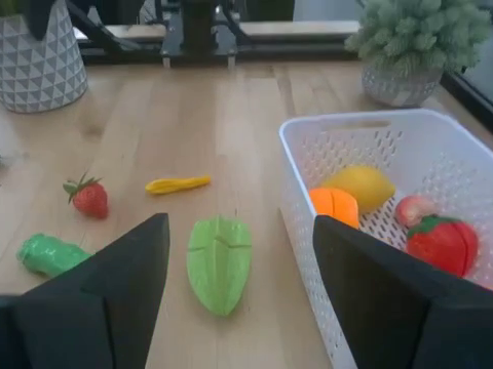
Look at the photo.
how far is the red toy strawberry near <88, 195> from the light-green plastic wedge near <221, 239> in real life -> Straight line: 136 millimeters.
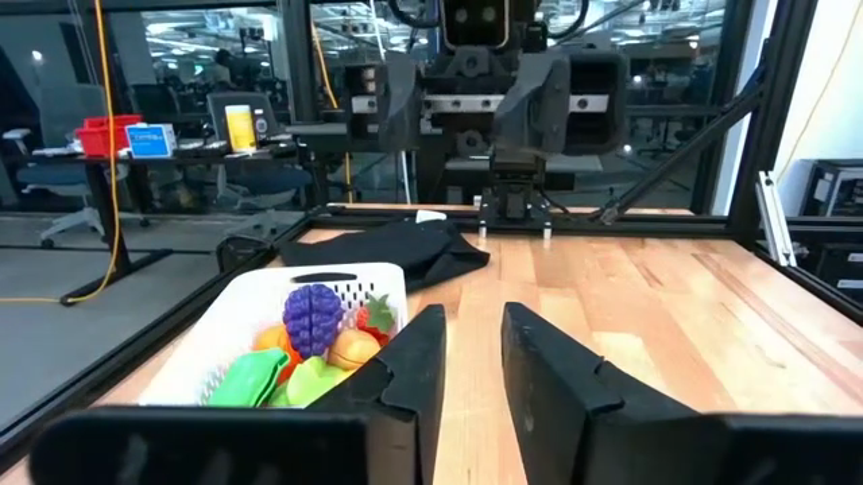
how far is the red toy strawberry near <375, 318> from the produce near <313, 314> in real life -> Straight line: 55 millimeters.
